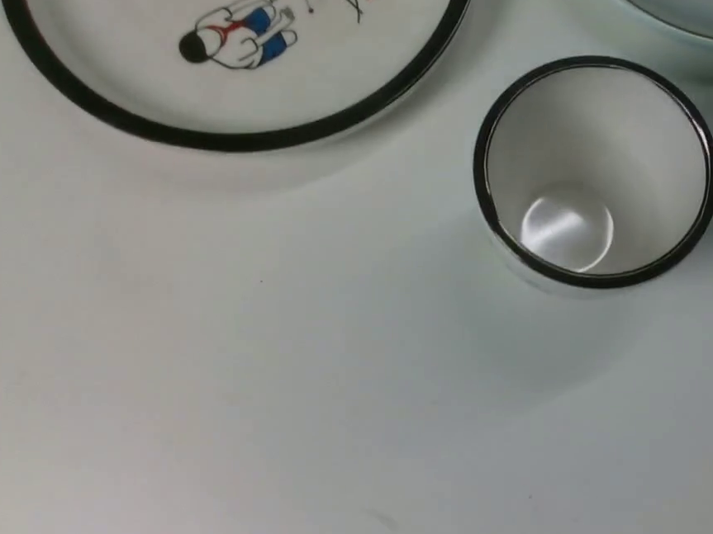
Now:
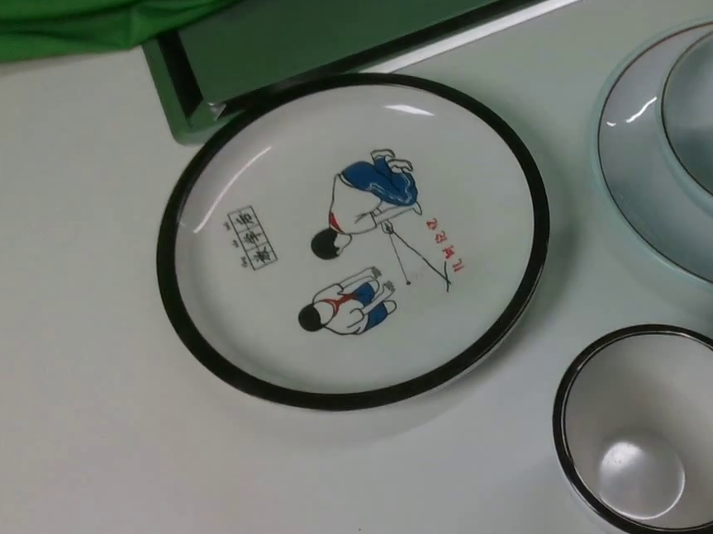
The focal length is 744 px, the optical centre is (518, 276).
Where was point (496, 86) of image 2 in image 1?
out of view
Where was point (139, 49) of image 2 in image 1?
out of view
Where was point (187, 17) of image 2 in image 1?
out of view
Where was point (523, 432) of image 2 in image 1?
[445, 186]
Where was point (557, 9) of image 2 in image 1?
out of view
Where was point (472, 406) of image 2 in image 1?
[387, 156]
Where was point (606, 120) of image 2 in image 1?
out of view
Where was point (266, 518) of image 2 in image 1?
[158, 270]
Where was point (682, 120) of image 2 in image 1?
out of view
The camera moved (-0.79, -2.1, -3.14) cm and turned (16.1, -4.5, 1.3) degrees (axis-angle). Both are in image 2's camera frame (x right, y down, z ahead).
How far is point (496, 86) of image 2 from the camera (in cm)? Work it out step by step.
Same point in image 1: out of view, so can't triangulate
Depth by eye ≈ 43.5 cm
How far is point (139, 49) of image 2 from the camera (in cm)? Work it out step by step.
Same point in image 1: out of view, so can't triangulate
Depth by eye ≈ 45.0 cm
